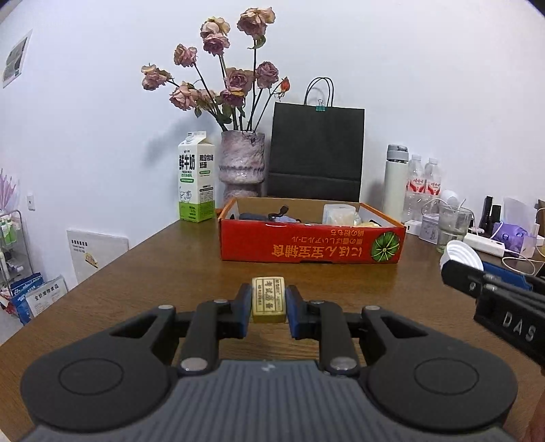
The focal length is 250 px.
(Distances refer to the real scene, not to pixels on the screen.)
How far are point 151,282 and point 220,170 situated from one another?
425 mm

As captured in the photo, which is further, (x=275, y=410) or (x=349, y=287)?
(x=349, y=287)

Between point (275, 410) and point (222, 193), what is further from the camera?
point (222, 193)

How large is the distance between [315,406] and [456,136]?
0.92 meters

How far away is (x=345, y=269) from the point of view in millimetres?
398

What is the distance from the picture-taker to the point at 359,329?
8.9 centimetres

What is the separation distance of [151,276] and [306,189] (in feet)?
1.48

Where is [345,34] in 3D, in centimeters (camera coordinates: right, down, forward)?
(23.4, -60.1, 60.3)

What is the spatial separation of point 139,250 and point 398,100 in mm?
801

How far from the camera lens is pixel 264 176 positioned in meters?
0.70

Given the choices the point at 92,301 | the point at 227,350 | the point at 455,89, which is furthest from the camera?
the point at 455,89

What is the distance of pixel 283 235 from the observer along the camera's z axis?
39.3 centimetres

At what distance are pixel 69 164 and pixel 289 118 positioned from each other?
37.32 inches

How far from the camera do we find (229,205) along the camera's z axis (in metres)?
0.50

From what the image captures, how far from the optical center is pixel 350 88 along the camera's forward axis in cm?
65.8

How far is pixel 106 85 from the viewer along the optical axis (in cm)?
72.3

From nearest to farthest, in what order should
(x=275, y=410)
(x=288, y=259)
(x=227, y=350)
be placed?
(x=275, y=410), (x=227, y=350), (x=288, y=259)

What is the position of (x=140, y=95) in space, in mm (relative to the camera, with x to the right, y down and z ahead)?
(-461, -463, 729)

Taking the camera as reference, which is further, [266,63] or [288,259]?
[266,63]

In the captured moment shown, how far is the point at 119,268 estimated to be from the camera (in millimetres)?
348

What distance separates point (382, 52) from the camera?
0.61 m

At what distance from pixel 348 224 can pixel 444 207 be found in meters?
0.24

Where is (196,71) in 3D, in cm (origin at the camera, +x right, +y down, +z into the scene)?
(-24.0, -49.9, 68.7)
